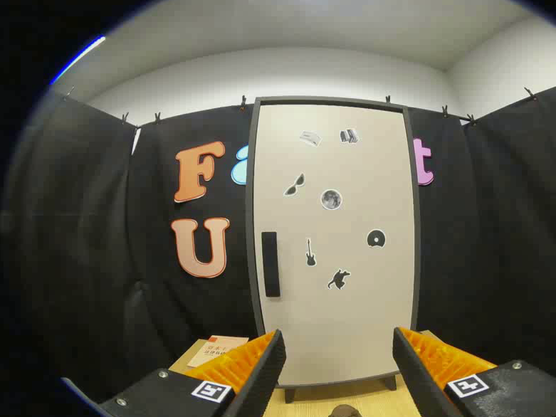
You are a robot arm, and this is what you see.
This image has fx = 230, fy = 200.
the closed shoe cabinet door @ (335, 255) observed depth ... 15.6 inches.
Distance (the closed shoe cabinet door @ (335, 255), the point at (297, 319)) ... 6.0 inches.
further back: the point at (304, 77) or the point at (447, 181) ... The point at (304, 77).
